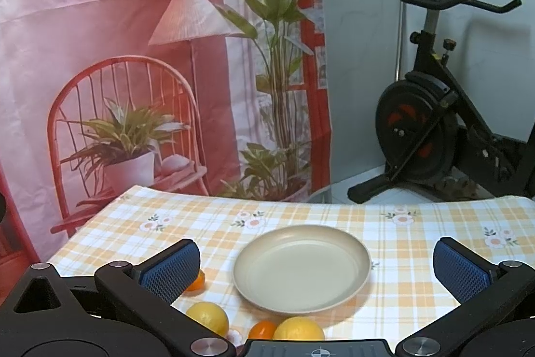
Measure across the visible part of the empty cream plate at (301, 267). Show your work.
Physical size ≈ 19.7 cm
Opposite edges: (233, 283), (370, 255)
Size in pixels = √((370 - 233)² + (283 - 255)²) = 140 px
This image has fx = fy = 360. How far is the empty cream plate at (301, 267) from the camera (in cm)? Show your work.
Distance = focal length · physical size / size in pixels = 360 · 19.7 / 140 = 50.7 cm
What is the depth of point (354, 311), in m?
0.430
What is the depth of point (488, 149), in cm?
107.2
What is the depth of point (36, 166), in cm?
62.7
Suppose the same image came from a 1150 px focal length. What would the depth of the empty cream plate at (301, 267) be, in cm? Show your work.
Distance = focal length · physical size / size in pixels = 1150 · 19.7 / 140 = 161.8 cm
